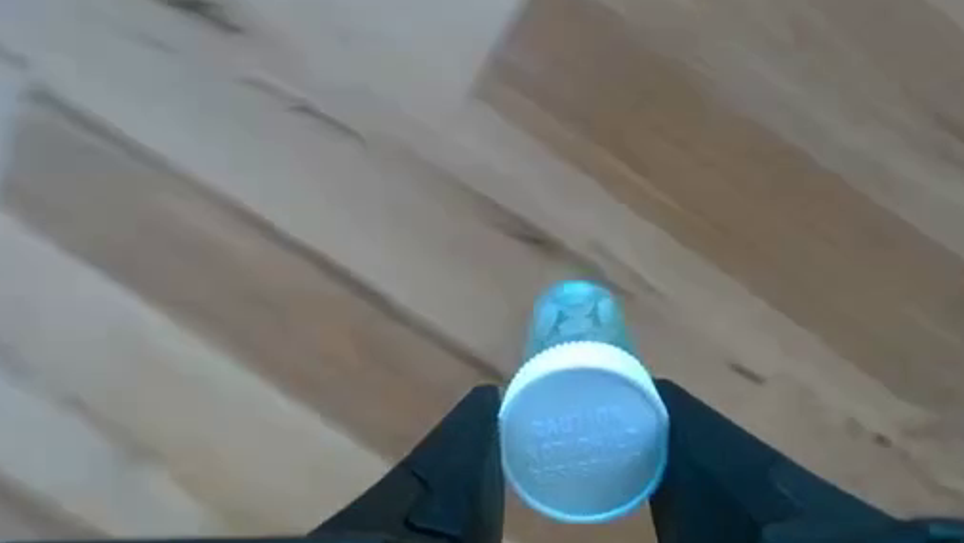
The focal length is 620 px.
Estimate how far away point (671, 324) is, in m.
0.16
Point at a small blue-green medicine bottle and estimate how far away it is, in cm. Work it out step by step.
Position in the image: (582, 418)
Edge pixels: (502, 402), (663, 402)
Apparent size = 663 − 502 = 161 px
Actual size ≈ 2.3 cm
Depth = focal length × actual size / apparent size = 620 × 2.3 / 161 = 8.9 cm
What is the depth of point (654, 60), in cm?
14.0
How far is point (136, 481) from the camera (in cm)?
19.8
